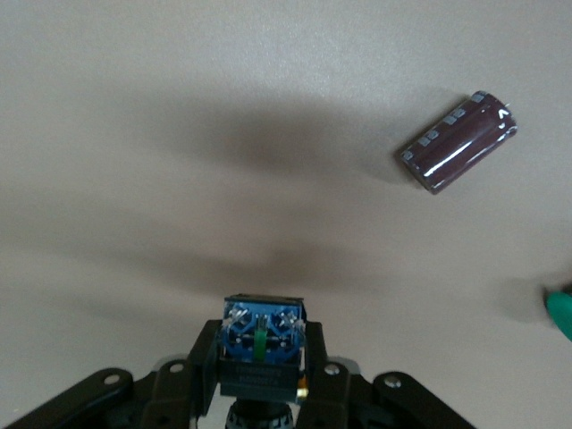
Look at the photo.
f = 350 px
<question>What is the depth value of pixel (388, 147) (millimeters)?</question>
<answer>202 millimetres</answer>
<question>distance from camera to pixel (133, 346) (millimeters)?</question>
<answer>256 millimetres</answer>
<question>what is distance of pixel (246, 173) to the camera
(in millimeters)</question>
<answer>210 millimetres</answer>
